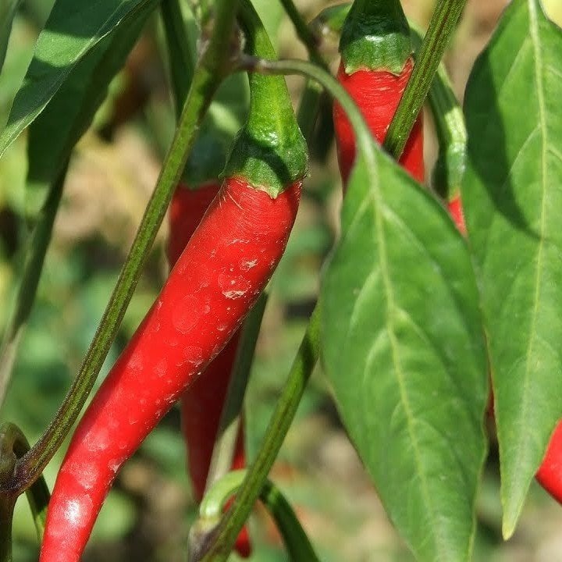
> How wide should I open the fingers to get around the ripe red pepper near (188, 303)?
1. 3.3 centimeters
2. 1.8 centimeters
2
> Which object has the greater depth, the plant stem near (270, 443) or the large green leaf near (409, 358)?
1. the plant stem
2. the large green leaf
1
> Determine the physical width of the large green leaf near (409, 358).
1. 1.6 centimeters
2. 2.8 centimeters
2
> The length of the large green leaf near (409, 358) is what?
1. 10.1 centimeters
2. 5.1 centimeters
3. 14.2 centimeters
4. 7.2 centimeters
4
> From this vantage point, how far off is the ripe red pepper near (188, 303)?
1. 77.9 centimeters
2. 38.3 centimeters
2
